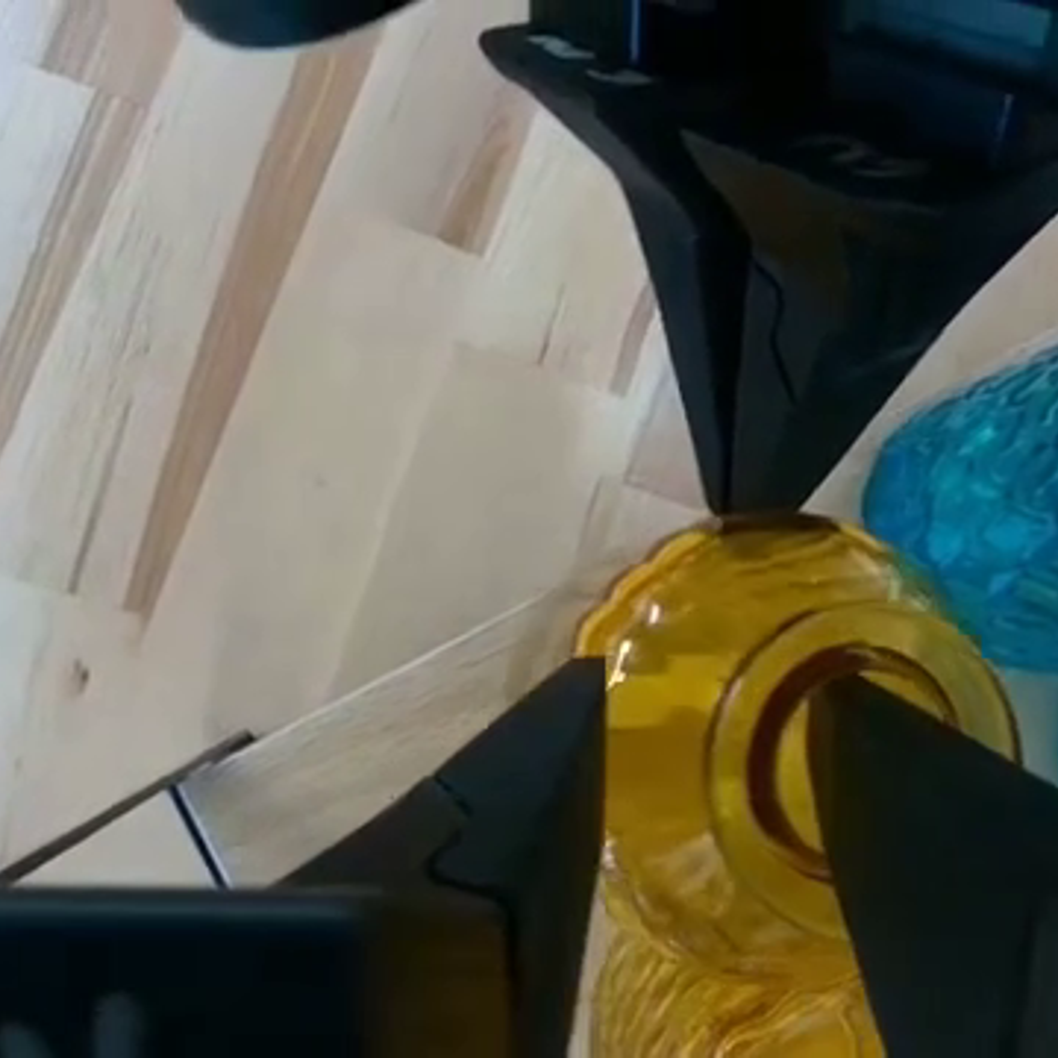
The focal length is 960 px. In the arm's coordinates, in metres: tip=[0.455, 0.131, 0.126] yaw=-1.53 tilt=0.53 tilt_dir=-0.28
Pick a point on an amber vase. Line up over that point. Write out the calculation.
Amber vase: pixel (865, 633)
Spot straight below the gripper: (723, 702)
Gap right in the image ≈ 0.015 m
Gap up in the image ≈ 0.008 m
Image right, in the arm's axes = (cos(yaw), sin(yaw)) = (cos(-1.53), sin(-1.53)) = (0.041, -0.999)
Image up, in the arm's axes = (-sin(yaw), cos(yaw)) = (0.999, 0.041)
Move = gap right · image right + gap up · image up = 0.015 · (0.041, -0.999) + 0.008 · (0.999, 0.041) = (0.009, -0.015) m
Goal = tip + move = (0.455, 0.131) + (0.009, -0.015) = (0.464, 0.116) m
Length of the move = √(0.009² + (-0.015)²) = 0.017 m
Already lined up (within 0.02 m)? 0.017 < 0.02, so yes
